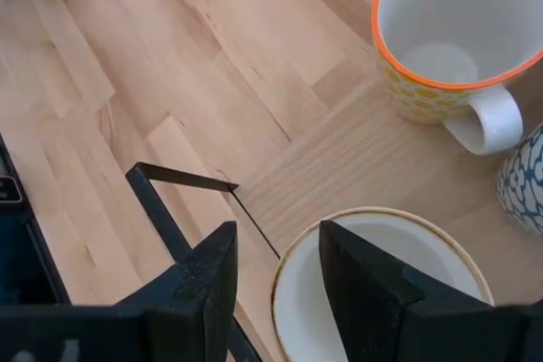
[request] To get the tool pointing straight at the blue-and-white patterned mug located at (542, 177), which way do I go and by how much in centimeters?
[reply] right 11.7 and up 0.3
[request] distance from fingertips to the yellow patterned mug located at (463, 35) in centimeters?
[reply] 22.5
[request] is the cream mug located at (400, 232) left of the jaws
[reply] no
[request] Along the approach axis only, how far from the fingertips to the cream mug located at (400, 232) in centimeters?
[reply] 3.8
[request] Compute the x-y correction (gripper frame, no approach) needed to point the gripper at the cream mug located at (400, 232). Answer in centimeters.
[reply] right 5.6 and down 2.1
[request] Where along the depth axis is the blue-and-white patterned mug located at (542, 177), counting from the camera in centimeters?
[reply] 14.8
